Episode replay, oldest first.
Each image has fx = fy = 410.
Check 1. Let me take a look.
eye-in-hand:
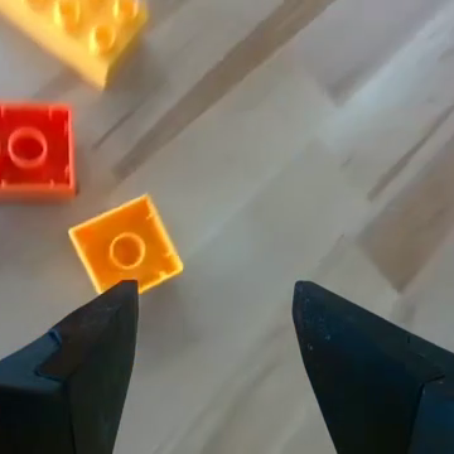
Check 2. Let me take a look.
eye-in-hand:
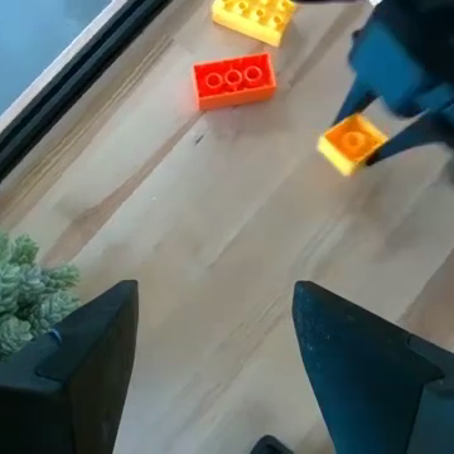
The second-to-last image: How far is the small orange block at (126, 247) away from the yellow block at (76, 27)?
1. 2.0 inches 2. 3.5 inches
2
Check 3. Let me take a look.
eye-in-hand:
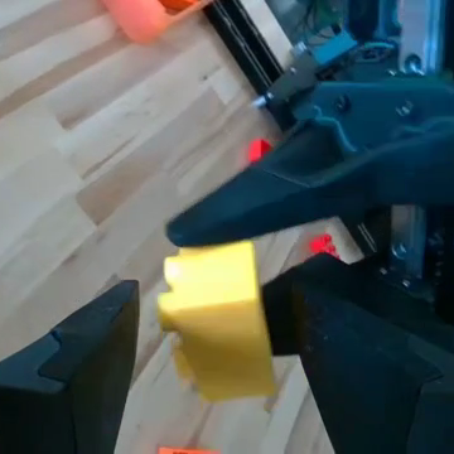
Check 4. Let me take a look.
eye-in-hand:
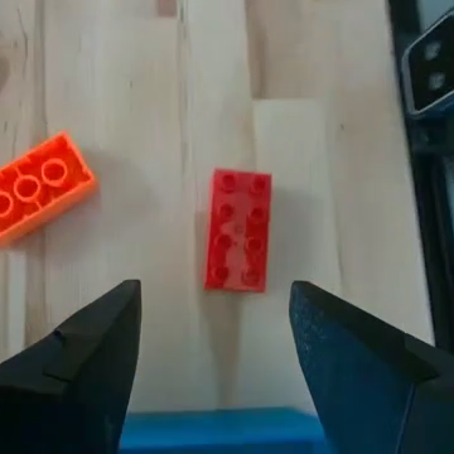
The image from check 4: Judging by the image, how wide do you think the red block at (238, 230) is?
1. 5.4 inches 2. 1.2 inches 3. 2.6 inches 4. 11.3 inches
2
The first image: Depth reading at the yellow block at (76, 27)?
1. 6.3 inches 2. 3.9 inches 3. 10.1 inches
1
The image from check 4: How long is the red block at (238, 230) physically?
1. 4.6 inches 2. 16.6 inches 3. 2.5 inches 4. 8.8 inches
3
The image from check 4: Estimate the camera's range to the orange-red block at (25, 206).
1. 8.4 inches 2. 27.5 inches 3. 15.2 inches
1
